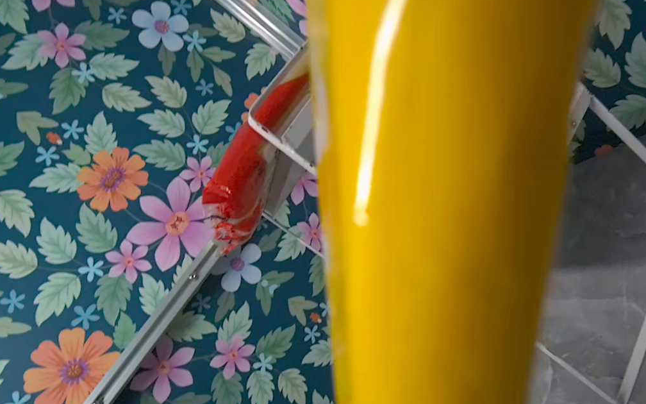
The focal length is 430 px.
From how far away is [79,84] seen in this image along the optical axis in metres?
0.85

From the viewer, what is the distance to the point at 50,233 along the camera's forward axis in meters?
0.79

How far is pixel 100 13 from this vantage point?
884 millimetres

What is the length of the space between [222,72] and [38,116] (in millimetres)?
293

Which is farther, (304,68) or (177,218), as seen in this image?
(177,218)

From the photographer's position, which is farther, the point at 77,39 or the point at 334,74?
the point at 77,39

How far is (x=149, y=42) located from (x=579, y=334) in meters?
0.85

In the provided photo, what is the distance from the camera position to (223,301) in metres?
0.81

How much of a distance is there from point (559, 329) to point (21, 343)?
0.77 m

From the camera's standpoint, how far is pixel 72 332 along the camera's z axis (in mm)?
761

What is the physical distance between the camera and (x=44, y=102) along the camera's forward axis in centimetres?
83.5

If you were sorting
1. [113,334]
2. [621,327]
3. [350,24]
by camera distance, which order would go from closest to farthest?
[350,24]
[621,327]
[113,334]

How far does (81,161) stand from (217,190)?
61.7 centimetres

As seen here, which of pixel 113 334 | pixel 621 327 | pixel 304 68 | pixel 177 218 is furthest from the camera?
pixel 177 218

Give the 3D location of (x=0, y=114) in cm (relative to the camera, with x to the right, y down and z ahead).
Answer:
(-48.6, -12.4, 82.0)

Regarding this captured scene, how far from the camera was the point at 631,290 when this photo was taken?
36.4 cm

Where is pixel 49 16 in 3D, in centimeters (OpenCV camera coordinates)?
(-43.9, -28.7, 86.7)

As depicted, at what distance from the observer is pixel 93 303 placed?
2.544 ft

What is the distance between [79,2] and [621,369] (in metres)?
0.98

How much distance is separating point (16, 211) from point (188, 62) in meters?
0.35

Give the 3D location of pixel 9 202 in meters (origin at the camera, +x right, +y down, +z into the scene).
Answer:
(-0.462, 0.005, 0.792)

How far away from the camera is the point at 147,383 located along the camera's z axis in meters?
0.76
